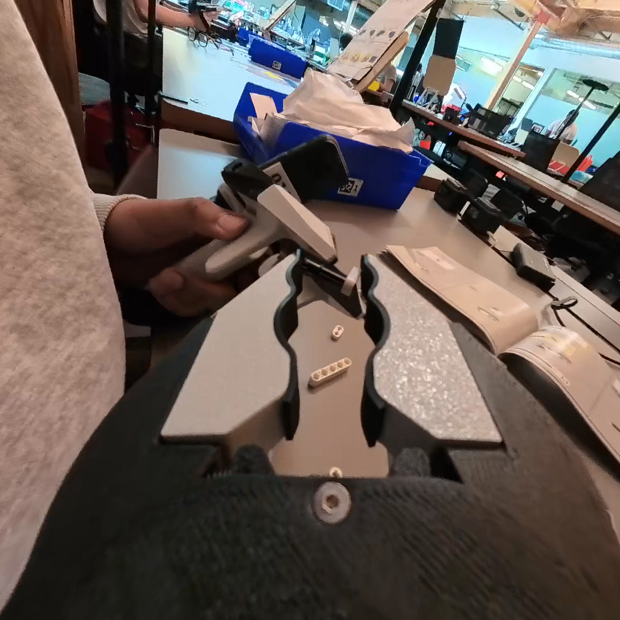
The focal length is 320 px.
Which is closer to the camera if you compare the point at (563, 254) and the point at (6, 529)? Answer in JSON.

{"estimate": "point at (6, 529)"}

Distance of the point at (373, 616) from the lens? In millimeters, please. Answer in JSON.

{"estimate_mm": 42}

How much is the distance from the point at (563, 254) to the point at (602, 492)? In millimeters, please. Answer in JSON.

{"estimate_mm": 1995}

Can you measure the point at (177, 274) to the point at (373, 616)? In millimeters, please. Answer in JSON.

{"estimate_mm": 195}

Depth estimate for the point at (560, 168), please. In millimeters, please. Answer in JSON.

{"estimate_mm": 3627}

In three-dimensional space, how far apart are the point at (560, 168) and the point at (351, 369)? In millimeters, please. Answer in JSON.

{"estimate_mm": 4960}

